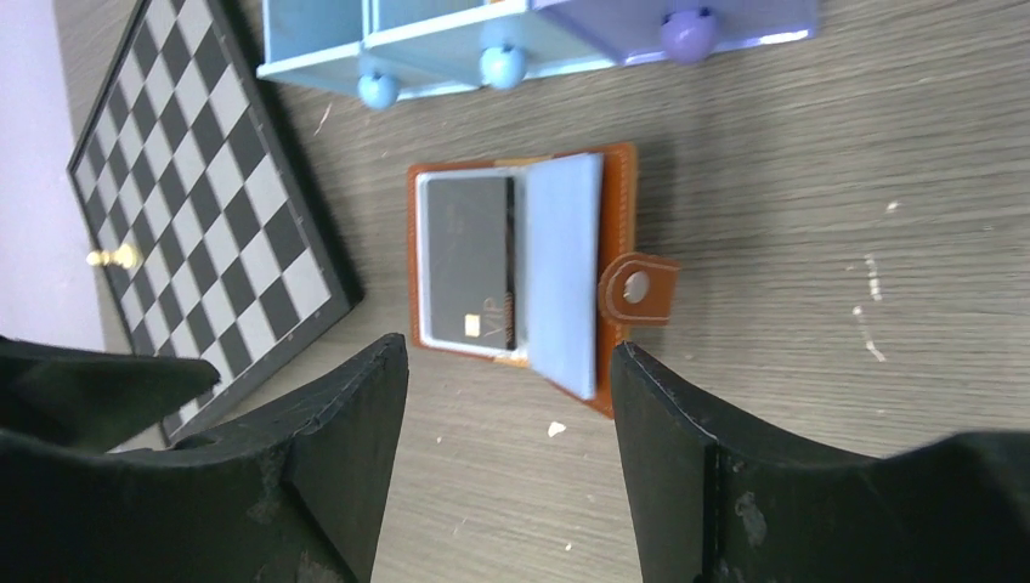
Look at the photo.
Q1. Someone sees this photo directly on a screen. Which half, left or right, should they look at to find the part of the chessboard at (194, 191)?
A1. left

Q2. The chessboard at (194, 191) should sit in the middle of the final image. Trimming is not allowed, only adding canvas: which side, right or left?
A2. left

